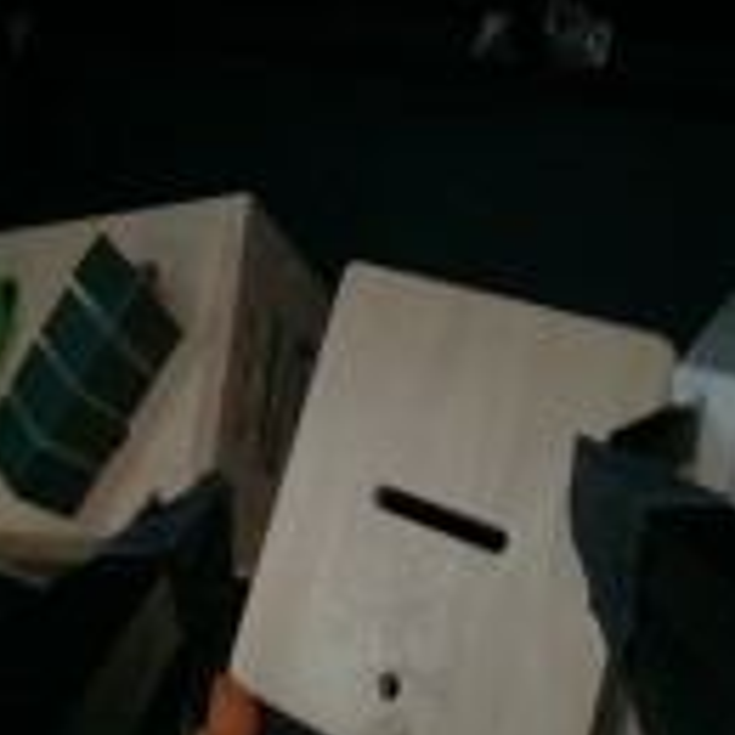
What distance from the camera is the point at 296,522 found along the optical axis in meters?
0.392

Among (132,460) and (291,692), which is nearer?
(291,692)

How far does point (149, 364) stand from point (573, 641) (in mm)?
216

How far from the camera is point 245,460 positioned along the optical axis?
426mm

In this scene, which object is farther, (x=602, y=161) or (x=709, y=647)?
(x=602, y=161)

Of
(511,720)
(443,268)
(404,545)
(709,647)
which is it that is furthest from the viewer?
(443,268)

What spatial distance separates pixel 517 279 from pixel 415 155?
0.101 m

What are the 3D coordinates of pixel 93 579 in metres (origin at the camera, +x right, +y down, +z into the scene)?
(-0.033, 0.019, 0.105)

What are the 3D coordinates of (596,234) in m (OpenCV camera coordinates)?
(0.125, -0.054, 0.490)

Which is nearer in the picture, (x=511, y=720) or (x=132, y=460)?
(x=511, y=720)

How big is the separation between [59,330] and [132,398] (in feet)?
0.134

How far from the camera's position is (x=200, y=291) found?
1.415 ft

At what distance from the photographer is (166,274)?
445 mm

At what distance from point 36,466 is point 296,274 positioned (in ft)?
0.506

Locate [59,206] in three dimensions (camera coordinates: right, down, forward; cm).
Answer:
(-24.8, -9.7, 71.4)

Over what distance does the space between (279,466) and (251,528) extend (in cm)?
3.5

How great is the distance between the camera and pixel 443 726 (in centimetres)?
33.8

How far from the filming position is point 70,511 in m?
0.420

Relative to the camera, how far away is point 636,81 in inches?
19.53

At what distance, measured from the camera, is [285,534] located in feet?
1.287

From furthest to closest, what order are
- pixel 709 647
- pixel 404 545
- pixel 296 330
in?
pixel 296 330 → pixel 404 545 → pixel 709 647

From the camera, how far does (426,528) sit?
365 millimetres

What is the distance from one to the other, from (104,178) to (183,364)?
31.9cm
